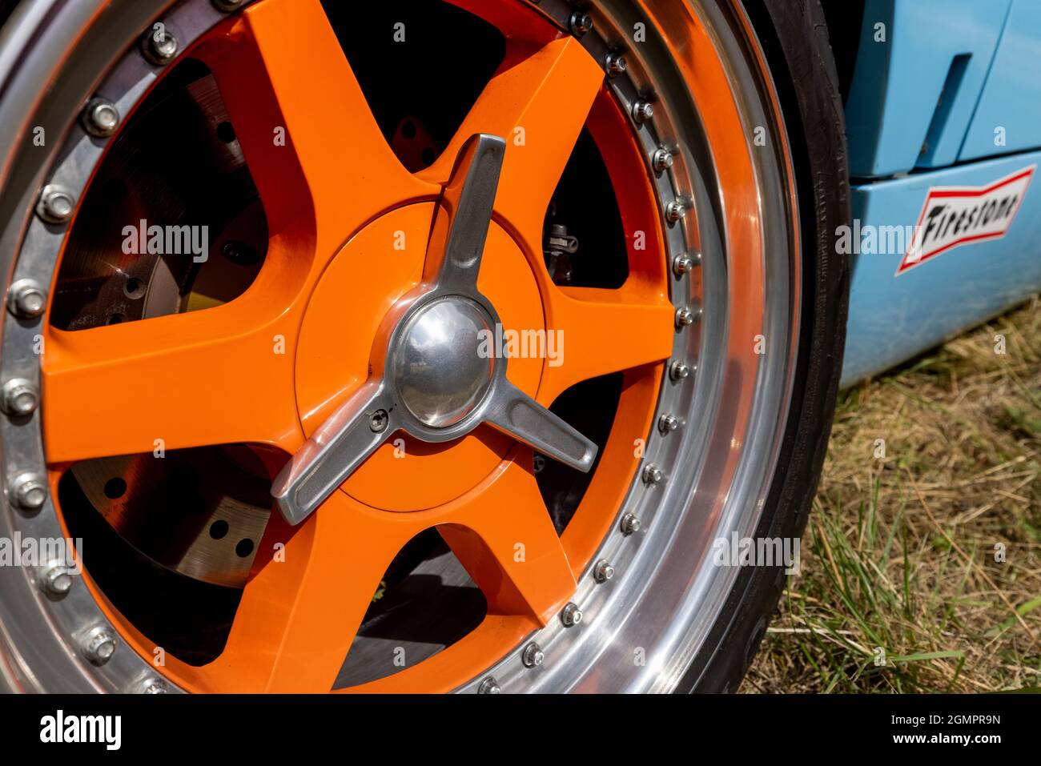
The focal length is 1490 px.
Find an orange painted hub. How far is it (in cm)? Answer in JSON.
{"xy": [352, 350], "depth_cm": 72.4}
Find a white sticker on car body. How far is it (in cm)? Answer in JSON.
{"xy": [965, 217], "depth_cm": 105.8}
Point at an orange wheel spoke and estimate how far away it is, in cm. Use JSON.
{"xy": [167, 387], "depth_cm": 66.4}
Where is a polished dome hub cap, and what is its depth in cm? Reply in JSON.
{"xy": [433, 358], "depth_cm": 72.8}
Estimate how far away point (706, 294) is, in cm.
86.2
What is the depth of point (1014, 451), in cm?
123.5
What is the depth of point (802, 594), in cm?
101.5
